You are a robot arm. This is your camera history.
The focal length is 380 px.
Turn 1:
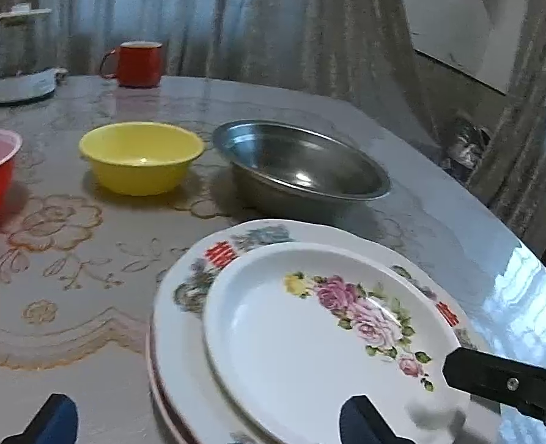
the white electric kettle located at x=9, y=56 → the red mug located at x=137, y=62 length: 24 centimeters
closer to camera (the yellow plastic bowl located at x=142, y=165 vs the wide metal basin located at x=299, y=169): the yellow plastic bowl
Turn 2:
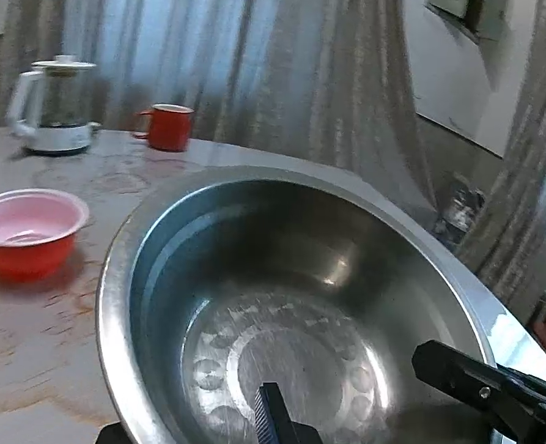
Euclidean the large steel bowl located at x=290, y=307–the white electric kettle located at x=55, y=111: 59 centimeters
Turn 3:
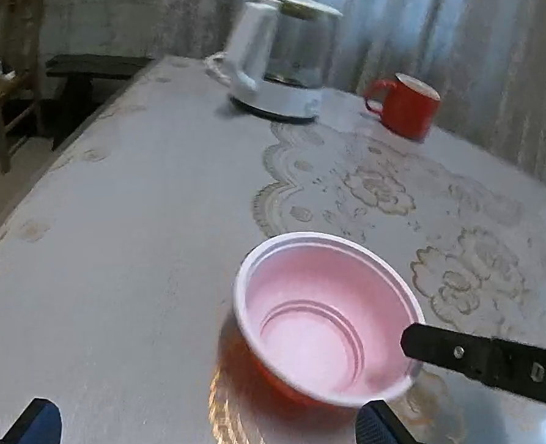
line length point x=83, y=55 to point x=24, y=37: 36 centimeters
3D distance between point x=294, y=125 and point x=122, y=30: 158 centimeters
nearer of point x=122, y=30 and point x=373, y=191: point x=373, y=191
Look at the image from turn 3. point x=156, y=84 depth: 51 centimeters
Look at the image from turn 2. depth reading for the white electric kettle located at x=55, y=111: 56 centimeters
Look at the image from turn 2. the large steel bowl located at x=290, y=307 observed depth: 18 centimeters
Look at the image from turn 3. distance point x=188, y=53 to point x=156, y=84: 126 centimeters
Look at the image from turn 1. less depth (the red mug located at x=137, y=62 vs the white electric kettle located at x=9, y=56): the white electric kettle
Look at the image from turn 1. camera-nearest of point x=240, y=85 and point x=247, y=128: point x=247, y=128
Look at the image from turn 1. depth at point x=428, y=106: 201 centimeters
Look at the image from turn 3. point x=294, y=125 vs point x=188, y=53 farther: point x=188, y=53
